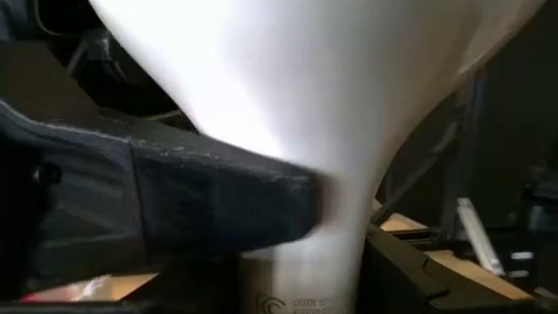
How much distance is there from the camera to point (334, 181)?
0.07 meters

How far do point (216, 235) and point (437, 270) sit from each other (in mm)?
45

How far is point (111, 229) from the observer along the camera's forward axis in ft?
0.23

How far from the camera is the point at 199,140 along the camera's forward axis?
0.215 feet

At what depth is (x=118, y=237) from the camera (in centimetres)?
7.0

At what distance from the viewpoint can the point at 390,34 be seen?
57 mm

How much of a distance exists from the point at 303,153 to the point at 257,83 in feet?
0.05

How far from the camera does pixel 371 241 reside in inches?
3.29

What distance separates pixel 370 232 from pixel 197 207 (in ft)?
0.16

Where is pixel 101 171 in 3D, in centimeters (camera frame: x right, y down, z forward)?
(-3.6, 0.3, 6.8)

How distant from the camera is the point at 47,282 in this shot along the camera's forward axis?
7.9 centimetres

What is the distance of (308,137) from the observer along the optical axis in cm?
6.5

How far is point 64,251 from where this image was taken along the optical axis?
2.96 inches

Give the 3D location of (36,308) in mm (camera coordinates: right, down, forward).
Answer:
(-24, 15, 32)

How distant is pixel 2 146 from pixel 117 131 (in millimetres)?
32

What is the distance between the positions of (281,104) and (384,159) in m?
0.03

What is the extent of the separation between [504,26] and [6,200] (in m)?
0.11

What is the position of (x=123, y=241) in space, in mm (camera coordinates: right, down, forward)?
(-33, 18, 70)
